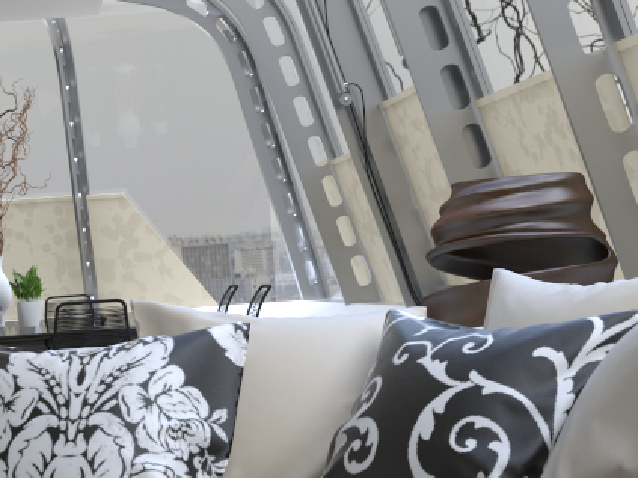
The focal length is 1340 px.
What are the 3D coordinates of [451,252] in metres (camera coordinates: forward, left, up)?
(4.21, -0.42, -0.04)

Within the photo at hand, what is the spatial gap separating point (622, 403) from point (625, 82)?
10.6 feet

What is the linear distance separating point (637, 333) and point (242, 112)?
9234 millimetres

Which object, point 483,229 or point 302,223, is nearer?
point 483,229

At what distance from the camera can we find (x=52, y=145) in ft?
36.2

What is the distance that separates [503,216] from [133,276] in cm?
771

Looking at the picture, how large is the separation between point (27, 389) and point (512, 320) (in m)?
0.91

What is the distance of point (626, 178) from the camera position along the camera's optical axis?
4.81 meters

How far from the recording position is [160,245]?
36.6 ft

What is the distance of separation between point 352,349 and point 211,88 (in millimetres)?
8515

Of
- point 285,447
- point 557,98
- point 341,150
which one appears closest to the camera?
point 285,447

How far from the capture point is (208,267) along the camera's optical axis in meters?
11.3

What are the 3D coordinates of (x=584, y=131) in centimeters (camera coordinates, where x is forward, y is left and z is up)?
(478, -95, 39)

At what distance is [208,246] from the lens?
11.2 metres

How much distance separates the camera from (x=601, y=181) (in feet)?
15.7

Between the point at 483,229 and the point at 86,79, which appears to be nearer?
the point at 483,229

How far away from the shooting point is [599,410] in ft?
5.95

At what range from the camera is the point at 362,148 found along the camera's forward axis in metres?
7.79

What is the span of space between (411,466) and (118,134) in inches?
359

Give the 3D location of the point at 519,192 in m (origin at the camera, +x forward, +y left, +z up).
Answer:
(3.85, -0.58, 0.14)

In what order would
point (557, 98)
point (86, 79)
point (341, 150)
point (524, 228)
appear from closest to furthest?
1. point (524, 228)
2. point (557, 98)
3. point (341, 150)
4. point (86, 79)

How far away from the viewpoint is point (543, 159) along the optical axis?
18.9 ft

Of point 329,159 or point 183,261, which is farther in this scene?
point 183,261
